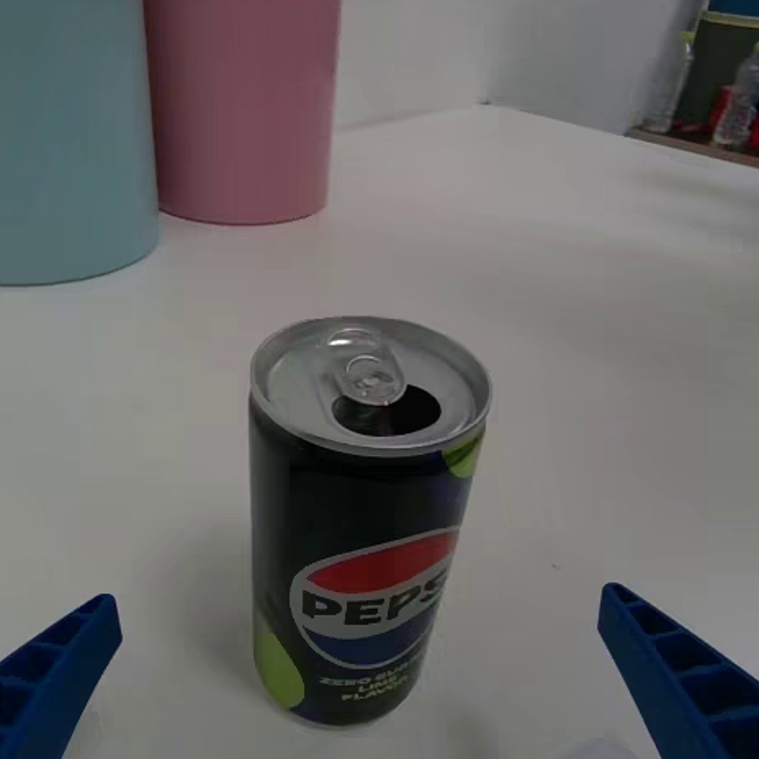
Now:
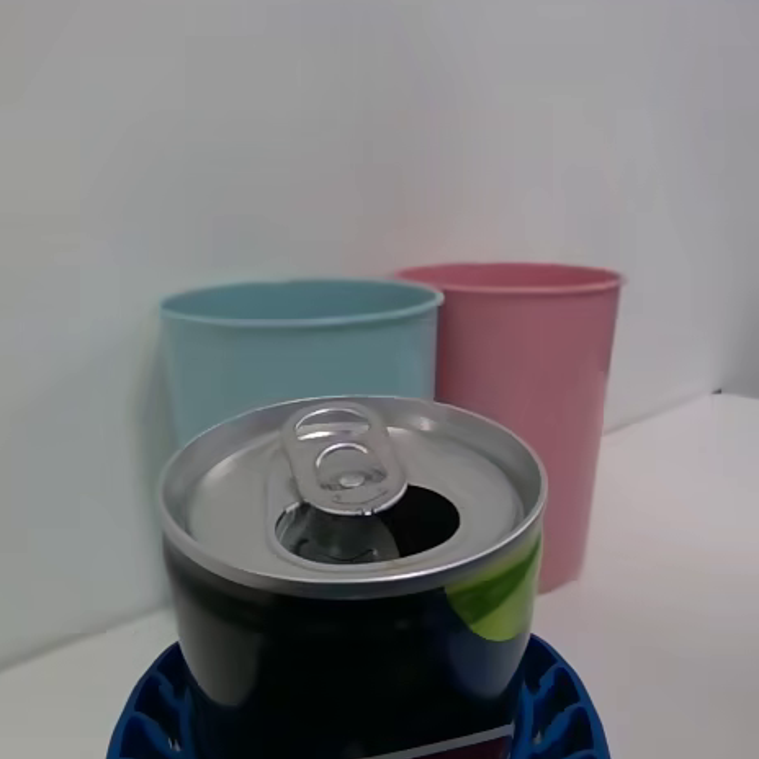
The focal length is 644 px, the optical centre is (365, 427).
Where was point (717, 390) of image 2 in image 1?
[485, 101]
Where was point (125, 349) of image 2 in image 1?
out of view
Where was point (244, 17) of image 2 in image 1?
out of view
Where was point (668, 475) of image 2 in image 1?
[422, 153]
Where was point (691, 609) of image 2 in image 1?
[414, 234]
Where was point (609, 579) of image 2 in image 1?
[347, 215]
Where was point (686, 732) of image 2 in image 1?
[386, 300]
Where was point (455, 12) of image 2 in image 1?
out of view
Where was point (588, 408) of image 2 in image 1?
[318, 8]
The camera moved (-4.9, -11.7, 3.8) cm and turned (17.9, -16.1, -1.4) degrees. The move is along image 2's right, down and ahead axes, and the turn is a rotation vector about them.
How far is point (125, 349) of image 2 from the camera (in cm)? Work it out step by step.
Same point in image 1: out of view, so can't triangulate
Depth by eye ≈ 40.2 cm
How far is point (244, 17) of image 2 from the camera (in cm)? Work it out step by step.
Same point in image 1: out of view, so can't triangulate
Depth by eye ≈ 39.6 cm
